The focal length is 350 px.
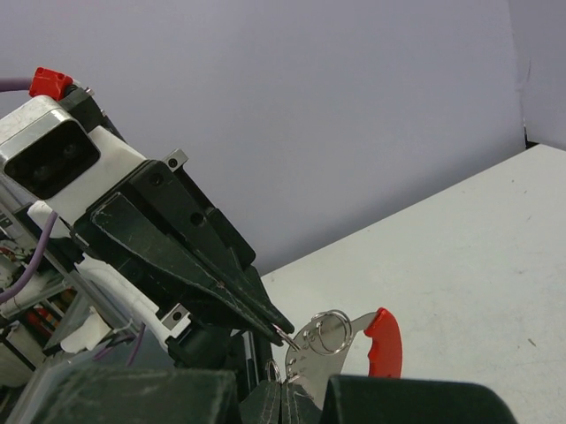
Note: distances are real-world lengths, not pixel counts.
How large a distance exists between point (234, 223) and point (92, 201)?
59.3 cm

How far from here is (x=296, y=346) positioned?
174 millimetres

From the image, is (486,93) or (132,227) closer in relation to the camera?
(132,227)

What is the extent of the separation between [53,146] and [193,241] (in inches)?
3.19

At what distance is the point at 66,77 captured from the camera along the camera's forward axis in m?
0.176

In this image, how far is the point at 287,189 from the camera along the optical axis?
761mm

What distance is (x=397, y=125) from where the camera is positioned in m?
0.737

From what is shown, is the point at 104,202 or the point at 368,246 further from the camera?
the point at 368,246

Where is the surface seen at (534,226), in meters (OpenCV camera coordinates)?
(0.408, 0.026, 0.555)

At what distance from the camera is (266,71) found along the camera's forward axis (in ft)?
2.113

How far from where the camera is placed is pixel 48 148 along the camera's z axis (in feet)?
0.541

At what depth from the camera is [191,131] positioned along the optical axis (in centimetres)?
66.9

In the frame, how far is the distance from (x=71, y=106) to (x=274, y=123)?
0.540m

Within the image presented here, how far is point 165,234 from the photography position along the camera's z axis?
186 millimetres

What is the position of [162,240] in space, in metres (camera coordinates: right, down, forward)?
(-0.062, 0.016, 0.182)

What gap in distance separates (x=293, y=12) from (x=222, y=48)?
0.455 ft

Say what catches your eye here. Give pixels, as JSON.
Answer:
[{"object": "red curved keyring", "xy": [383, 341]}]

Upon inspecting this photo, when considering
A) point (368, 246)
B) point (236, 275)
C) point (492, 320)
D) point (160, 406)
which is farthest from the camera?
point (368, 246)
